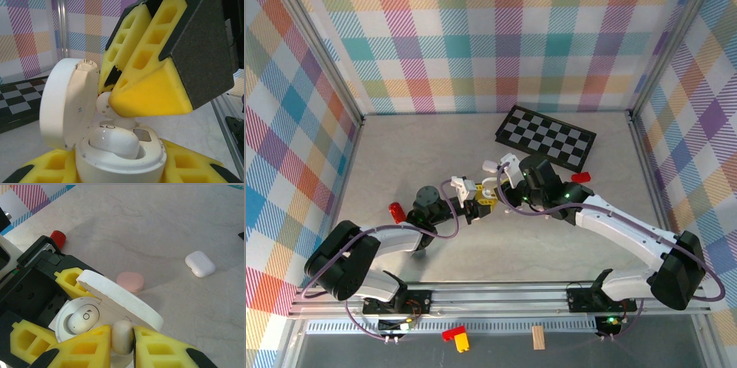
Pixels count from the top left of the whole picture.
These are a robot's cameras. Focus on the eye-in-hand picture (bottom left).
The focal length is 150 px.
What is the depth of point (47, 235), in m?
0.469
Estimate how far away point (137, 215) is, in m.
0.441
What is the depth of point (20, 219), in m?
0.564
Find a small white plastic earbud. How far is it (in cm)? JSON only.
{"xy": [122, 331], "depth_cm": 8.2}
